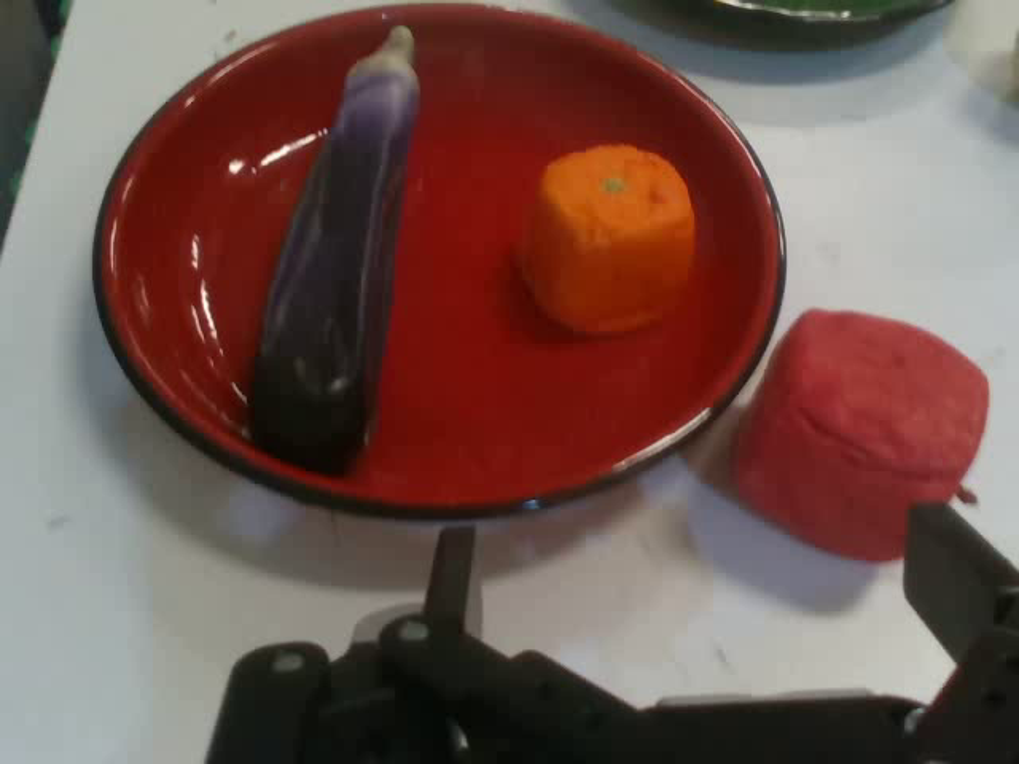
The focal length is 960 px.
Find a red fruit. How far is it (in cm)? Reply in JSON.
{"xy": [860, 433], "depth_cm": 27.6}
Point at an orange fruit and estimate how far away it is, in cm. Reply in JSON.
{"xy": [607, 239], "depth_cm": 33.3}
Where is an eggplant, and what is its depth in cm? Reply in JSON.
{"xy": [333, 271], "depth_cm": 33.1}
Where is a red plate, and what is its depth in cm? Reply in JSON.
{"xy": [464, 428], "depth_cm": 34.0}
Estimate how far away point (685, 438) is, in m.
0.305
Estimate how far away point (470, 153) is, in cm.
41.6
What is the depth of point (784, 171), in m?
0.423
